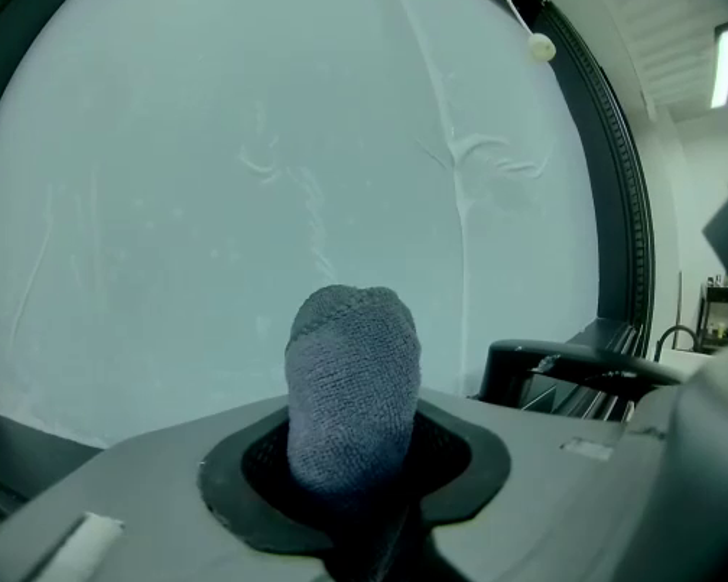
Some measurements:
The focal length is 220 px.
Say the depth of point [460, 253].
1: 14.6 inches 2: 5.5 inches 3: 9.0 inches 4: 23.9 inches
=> 2
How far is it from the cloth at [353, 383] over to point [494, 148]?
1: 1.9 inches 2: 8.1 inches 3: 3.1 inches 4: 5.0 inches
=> 2
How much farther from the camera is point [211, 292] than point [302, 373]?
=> 0.8 inches.
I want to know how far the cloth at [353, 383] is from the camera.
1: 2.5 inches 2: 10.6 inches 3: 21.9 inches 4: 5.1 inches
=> 1
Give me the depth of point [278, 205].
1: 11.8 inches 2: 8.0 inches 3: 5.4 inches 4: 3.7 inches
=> 4
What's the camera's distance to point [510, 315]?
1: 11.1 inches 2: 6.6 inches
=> 2
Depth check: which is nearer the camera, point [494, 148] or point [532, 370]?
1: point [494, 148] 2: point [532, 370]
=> 2
